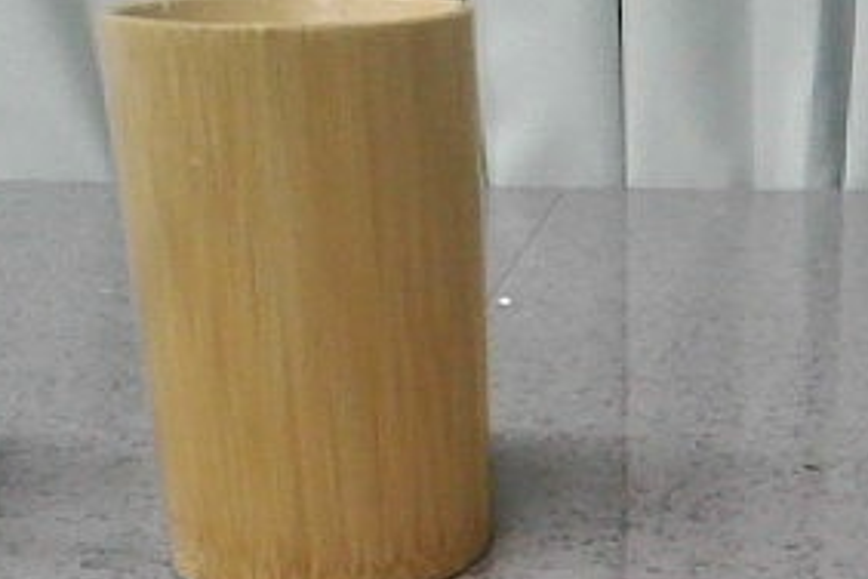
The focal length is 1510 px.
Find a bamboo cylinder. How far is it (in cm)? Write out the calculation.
Location: (293, 130)
Opposite edges: (142, 309), (483, 285)
Size in pixels = √((483 - 142)² + (309 - 285)²) = 342 px
True size ≈ 7.6 cm
Distance = focal length · true size / size in pixels = 1510 · 7.6 / 342 = 33.6 cm
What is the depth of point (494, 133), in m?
0.761
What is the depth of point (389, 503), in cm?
34.7
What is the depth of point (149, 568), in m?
0.376
